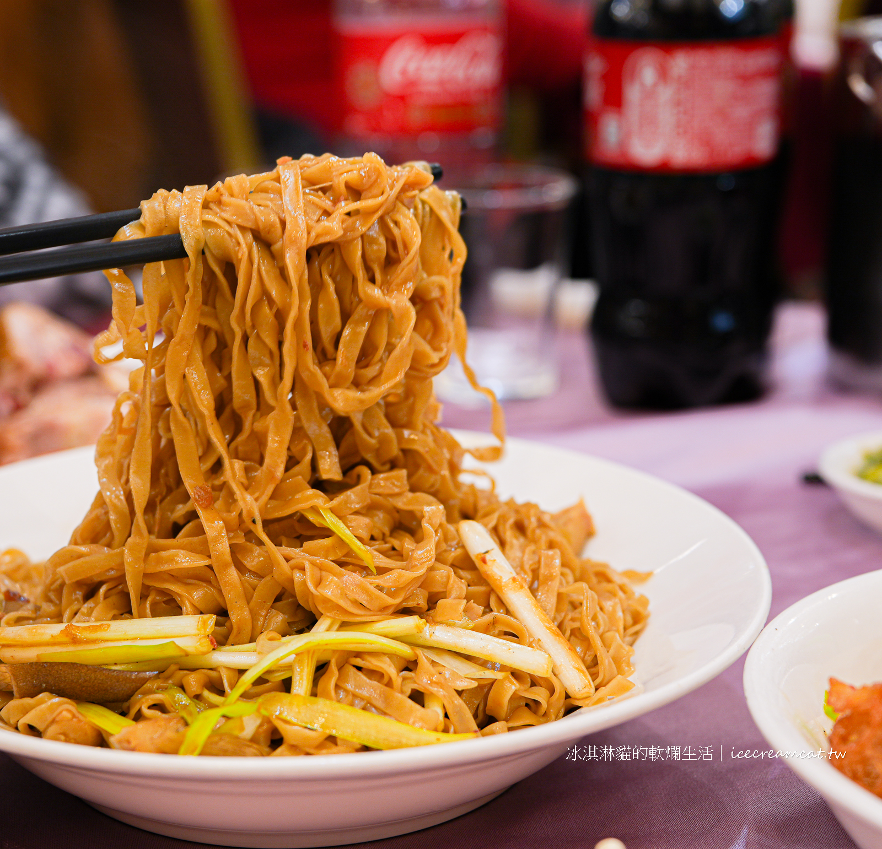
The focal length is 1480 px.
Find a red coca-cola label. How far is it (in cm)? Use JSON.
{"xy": [682, 103], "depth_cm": 62.3}
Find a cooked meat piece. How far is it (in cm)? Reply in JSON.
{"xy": [152, 735], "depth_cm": 40.7}
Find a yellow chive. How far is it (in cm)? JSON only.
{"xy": [340, 531], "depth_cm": 45.1}
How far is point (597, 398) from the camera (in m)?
0.708
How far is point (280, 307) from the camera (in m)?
0.449
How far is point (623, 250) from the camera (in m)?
0.672
